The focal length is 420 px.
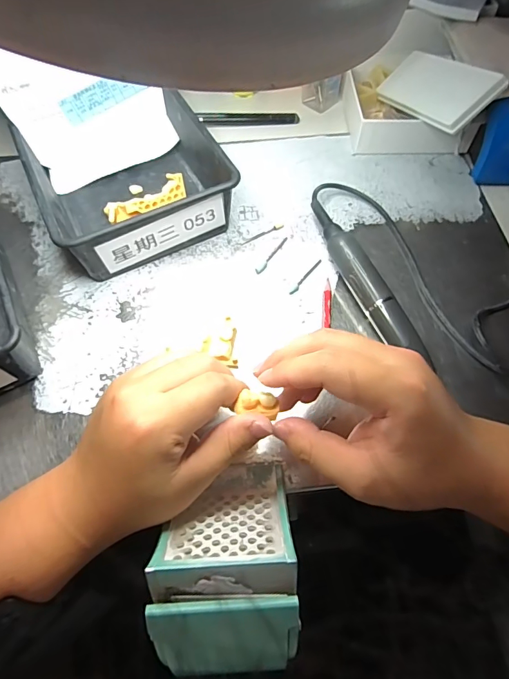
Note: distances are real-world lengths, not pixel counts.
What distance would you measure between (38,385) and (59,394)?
0.019 meters

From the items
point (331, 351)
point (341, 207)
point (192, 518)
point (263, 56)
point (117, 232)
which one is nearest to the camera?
point (263, 56)

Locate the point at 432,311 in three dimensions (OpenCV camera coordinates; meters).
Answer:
(0.153, -0.024, 0.356)

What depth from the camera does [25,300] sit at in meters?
0.364

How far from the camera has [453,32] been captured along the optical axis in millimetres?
417

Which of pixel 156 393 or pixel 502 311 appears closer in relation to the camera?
pixel 156 393

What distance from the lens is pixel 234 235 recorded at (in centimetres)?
39.8

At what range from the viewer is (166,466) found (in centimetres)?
22.7

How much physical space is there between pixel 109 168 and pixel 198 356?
0.290 metres

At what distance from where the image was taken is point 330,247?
0.366 metres

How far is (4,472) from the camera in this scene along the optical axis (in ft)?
0.992

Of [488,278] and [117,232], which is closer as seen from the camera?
[117,232]

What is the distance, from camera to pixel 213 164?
36.8cm

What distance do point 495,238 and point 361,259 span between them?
15.4 centimetres

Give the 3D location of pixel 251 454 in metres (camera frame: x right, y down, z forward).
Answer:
(-0.002, 0.082, 0.303)

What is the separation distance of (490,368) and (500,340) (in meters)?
0.032

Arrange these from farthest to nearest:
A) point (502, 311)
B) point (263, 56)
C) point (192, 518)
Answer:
point (502, 311)
point (192, 518)
point (263, 56)

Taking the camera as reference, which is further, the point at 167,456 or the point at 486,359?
the point at 486,359

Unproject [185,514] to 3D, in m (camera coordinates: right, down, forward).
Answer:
(-0.043, 0.108, 0.264)

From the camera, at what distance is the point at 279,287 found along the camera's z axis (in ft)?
1.213

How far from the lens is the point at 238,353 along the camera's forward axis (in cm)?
33.8

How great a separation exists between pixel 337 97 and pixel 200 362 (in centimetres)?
40.7

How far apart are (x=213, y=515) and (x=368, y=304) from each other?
19.7 cm
